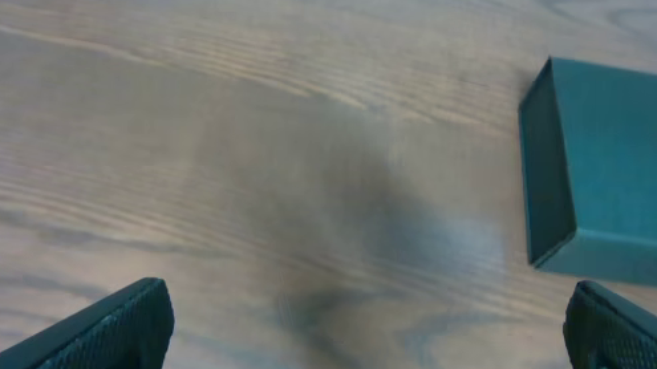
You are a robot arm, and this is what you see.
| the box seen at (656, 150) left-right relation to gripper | right |
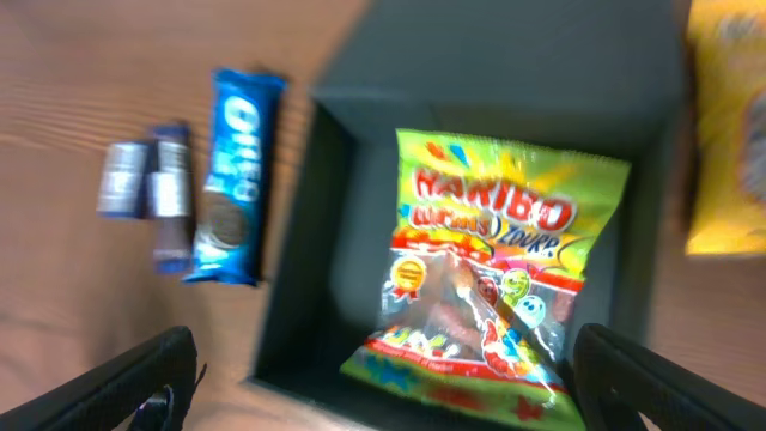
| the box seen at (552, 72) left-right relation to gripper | right |
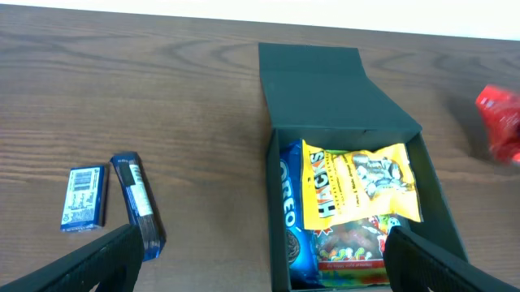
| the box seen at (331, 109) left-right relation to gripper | right |
